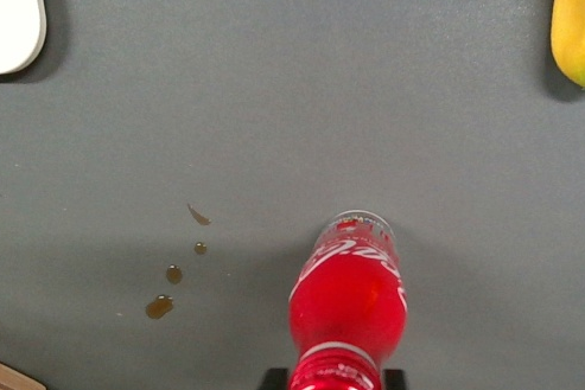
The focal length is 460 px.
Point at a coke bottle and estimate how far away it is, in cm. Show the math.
Location: (348, 308)
Endpoints: (291, 333), (400, 338)
Size in pixels = √((400 − 291)² + (338 − 333)²) = 109 px
Actual size ≈ 4.3 cm
Distance from the camera = focal length × actual size / size in pixels = 460 × 4.3 / 109 = 18.1 cm
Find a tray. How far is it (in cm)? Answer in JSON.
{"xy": [2, 12], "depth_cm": 27.0}
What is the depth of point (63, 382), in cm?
33.3
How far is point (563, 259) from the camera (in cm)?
30.2
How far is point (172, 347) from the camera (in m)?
0.324
